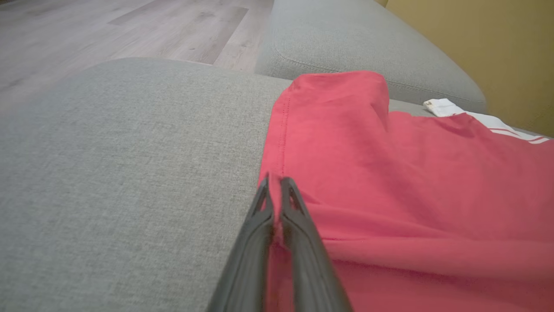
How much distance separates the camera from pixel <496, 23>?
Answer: 517 mm.
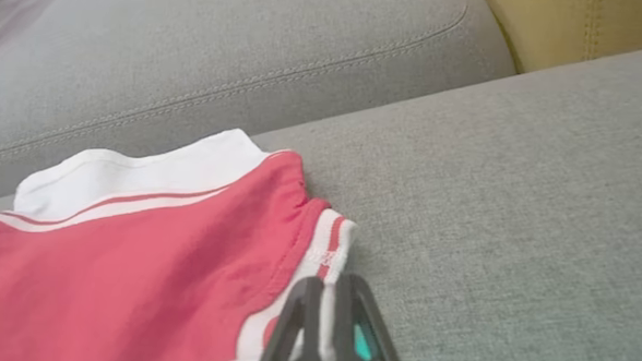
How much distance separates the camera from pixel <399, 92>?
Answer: 437 mm.
